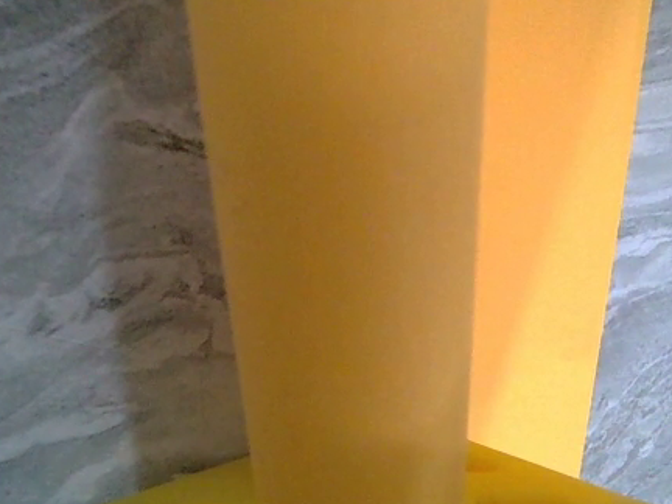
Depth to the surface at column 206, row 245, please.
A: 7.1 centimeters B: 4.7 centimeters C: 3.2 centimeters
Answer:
A
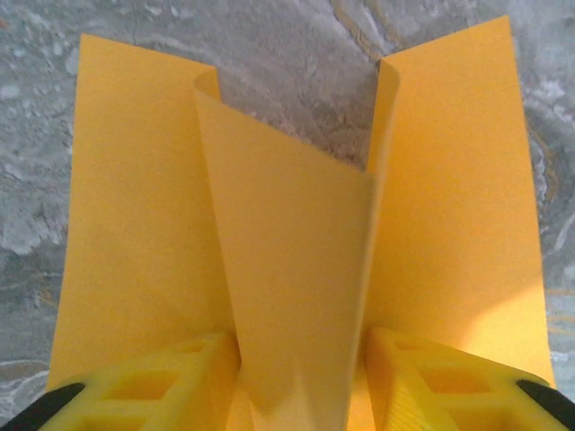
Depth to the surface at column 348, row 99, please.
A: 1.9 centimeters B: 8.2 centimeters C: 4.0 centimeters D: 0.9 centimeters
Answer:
B
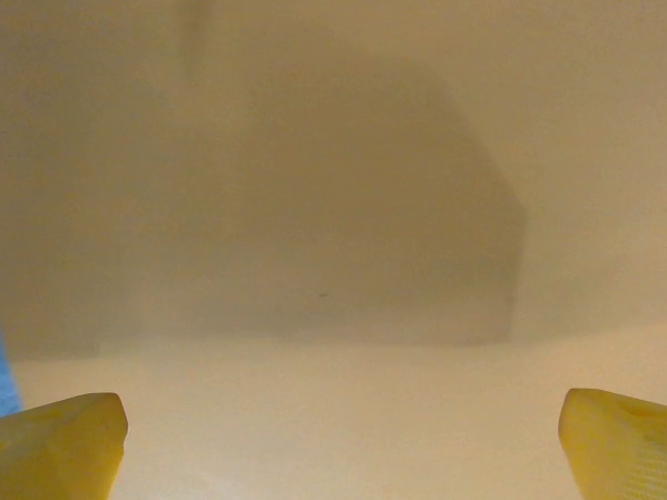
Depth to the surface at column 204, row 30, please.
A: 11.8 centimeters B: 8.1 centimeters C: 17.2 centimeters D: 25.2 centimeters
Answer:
B
